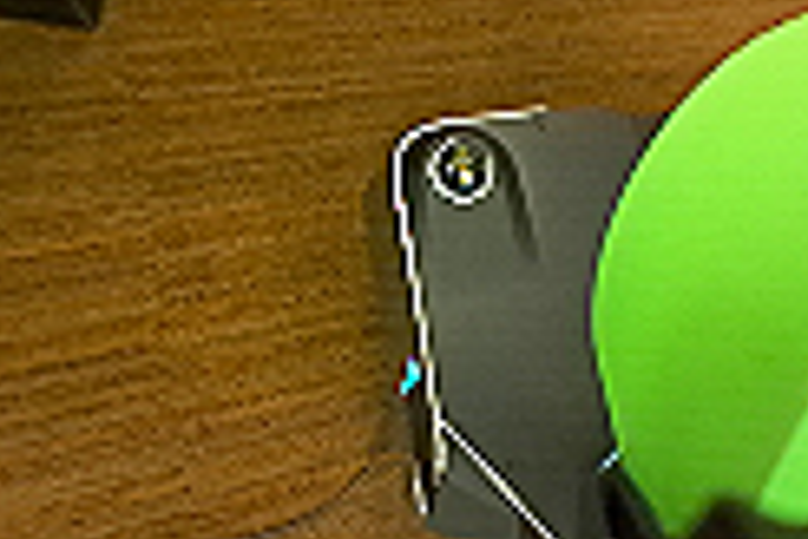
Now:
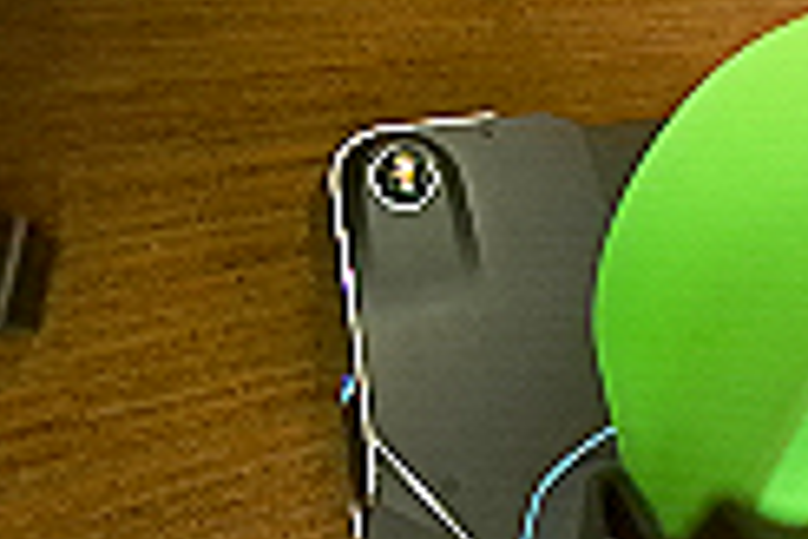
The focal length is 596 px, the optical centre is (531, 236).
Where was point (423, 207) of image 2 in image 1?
[482, 198]
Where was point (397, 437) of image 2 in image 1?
[462, 418]
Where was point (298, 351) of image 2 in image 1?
[353, 340]
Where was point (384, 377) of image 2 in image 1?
[449, 359]
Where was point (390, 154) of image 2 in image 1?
[449, 148]
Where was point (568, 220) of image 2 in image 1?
hidden
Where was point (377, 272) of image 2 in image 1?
[440, 263]
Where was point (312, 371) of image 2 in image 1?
[366, 359]
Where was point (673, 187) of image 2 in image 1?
on the gripper
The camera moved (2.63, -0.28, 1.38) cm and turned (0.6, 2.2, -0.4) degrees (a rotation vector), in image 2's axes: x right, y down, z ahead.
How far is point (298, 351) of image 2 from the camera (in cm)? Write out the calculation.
Same point in image 1: (353, 340)
Lens distortion: small
With the camera's turn undone = (353, 340) rotated by (-0.6, -2.2, 0.4) degrees = (327, 346)
Disparity in x = 327 - 298 = 29 px
Pixels from centre = 327 - 531 = -204 px
Depth = (focal length * move right - pixels from centre * move ahead) / disparity = (596 * 2.63 - (-204) * 1.38) / 29 = (1567.48 - (-281.52)) / 29 = 1849 / 29 = 63.8 cm
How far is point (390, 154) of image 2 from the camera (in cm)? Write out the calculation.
Same point in image 1: (449, 148)
Lens distortion: small
With the camera's turn undone = (449, 148) rotated by (-0.6, -2.2, 0.4) degrees = (426, 153)
Disparity in x = 426 - 390 = 36 px
Pixels from centre = 426 - 531 = -105 px
Depth = (focal length * move right - pixels from centre * move ahead) / disparity = (596 * 2.63 - (-105) * 1.38) / 36 = (1567.48 - (-144.9)) / 36 = 1712.38 / 36 = 47.6 cm
